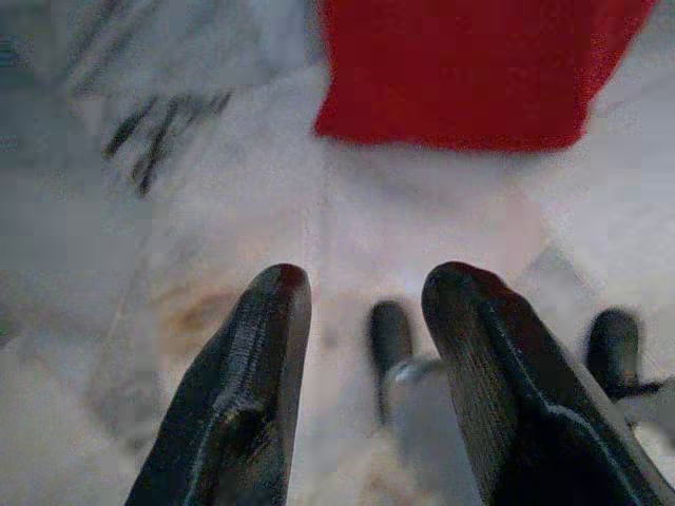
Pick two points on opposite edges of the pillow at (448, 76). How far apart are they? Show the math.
Real size ≈ 32.2 cm
Endpoints: (330, 76), (611, 76)
Size in the image = 611 − 330 = 281 px
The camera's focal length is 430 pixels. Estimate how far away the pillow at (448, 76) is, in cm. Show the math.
Distance from the camera = focal length × real size / size in the image = 430 × 32.2 / 281 = 49.3 cm
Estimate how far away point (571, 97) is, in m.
0.495
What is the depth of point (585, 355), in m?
0.553
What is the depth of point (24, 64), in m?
0.791
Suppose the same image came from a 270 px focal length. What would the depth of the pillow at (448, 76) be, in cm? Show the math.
Distance from the camera = focal length × real size / size in the image = 270 × 32.2 / 281 = 30.9 cm
